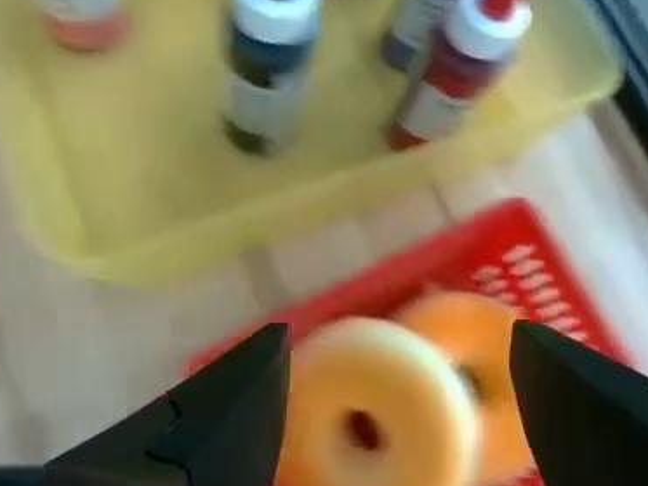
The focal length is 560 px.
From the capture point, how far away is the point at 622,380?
74mm

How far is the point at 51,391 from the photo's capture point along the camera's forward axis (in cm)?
22.9

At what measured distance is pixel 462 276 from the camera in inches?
9.79

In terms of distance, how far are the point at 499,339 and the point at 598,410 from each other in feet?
0.543

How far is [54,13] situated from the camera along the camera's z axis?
0.252 m

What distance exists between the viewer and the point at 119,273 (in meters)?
0.225

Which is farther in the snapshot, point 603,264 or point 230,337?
point 603,264

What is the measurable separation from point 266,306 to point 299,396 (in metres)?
0.059

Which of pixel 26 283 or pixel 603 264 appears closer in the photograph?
pixel 26 283

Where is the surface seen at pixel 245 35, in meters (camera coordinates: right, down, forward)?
(-0.027, -0.072, 0.199)

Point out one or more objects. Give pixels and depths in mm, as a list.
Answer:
- yellow tray [155, 174]: 265 mm
- red basket [537, 269]: 234 mm

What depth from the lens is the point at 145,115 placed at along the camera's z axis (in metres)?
0.273

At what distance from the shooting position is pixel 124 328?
241 mm

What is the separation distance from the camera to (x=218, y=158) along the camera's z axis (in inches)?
10.71

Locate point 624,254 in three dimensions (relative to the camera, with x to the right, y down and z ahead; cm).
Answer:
(16.2, 0.6, 29.2)

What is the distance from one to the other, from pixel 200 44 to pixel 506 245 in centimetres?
18.2

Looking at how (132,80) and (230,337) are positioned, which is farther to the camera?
(132,80)

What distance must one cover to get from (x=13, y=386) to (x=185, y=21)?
190 mm
